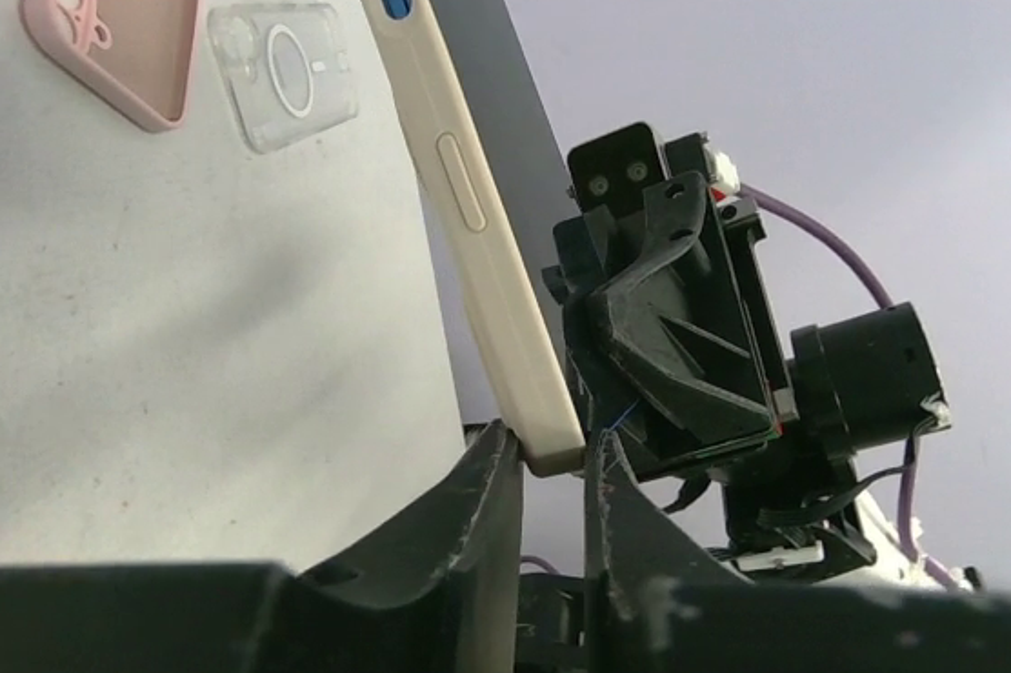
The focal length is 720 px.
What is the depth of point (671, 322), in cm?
20.6
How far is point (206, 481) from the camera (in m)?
0.338
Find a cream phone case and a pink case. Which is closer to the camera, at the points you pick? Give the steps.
Cream phone case: pixel (517, 351), depth ~ 13.2 cm
Pink case: pixel (120, 31), depth ~ 29.8 cm
Depths: 13.2 < 29.8
Closer to the camera: cream phone case
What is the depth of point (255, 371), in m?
0.385
